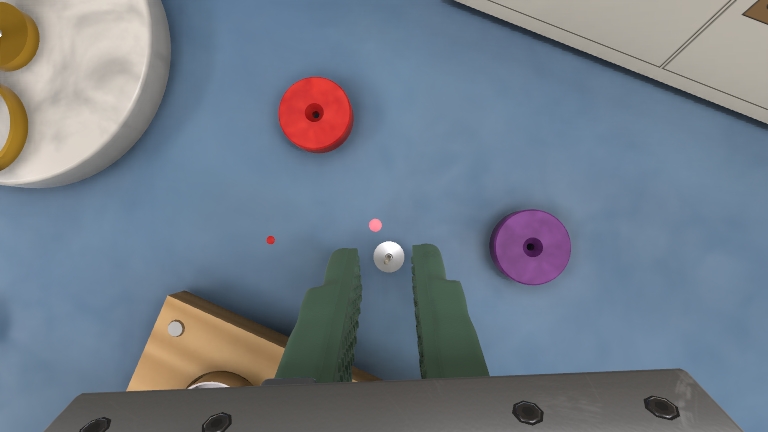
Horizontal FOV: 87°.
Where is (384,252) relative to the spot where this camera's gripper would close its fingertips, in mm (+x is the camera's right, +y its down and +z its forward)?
(-1, -3, 35)

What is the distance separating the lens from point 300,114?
0.626 ft

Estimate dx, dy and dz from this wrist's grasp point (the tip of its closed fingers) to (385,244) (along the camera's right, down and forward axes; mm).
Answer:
(0, -7, 35)

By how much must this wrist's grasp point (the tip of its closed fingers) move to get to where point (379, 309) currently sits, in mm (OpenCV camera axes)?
(-3, 25, 36)

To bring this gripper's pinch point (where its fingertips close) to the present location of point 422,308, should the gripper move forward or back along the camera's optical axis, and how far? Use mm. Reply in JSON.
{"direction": "back", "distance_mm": 45}

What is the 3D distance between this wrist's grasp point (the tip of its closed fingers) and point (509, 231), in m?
0.062

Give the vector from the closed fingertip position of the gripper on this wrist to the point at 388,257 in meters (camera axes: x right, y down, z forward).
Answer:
(0.001, -0.003, 0.017)

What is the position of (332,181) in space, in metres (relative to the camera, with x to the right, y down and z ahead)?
(-0.025, -0.017, 0.201)

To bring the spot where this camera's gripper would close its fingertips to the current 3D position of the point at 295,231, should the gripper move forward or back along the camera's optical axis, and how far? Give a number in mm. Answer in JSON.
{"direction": "forward", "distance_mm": 39}

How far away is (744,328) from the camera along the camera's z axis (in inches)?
7.48

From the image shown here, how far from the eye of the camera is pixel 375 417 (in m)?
0.066

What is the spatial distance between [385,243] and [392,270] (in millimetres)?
13

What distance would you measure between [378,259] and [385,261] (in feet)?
0.103

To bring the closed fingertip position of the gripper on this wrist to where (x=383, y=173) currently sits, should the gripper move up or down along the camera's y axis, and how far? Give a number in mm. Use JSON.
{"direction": "up", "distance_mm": 42}

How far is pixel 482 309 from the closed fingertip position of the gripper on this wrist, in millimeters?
62

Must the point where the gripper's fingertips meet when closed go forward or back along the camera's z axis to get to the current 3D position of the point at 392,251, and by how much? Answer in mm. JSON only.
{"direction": "forward", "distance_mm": 35}

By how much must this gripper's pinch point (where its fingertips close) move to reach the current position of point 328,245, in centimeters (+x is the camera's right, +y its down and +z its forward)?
(-2.8, -0.6, 3.8)

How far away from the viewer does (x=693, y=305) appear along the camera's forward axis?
19.1cm

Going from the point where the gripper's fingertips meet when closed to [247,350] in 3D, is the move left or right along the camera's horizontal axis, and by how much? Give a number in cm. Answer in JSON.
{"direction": "left", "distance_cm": 6.3}
